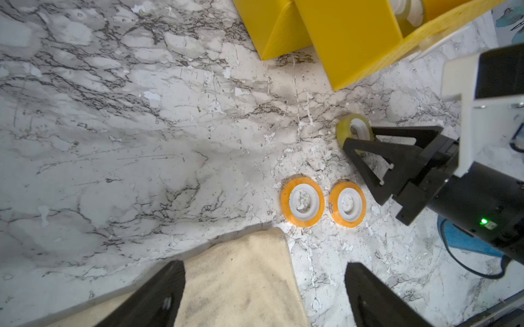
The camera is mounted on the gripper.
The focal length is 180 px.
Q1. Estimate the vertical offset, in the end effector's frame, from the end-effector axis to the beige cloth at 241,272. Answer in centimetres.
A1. Down by 8.1 cm.

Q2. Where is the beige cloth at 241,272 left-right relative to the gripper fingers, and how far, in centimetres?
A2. Left by 2.3 cm.

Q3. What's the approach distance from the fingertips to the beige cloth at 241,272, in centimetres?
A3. Approximately 5.6 cm.

